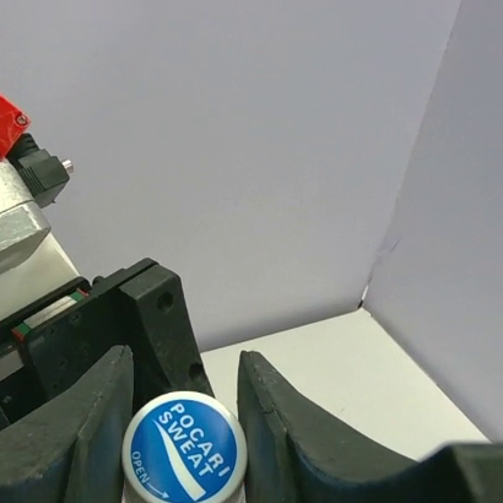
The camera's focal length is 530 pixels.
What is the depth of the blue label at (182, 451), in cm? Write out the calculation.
Real size ≈ 2.4 cm
Opposite edges: (136, 428), (230, 475)
Apparent size = √((230 - 136)² + (475 - 428)²) = 105 px
Distance = focal length · real size / apparent size = 530 · 2.4 / 105 = 12.1 cm
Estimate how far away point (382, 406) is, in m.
0.87
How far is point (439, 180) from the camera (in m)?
0.82
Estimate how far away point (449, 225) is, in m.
0.82
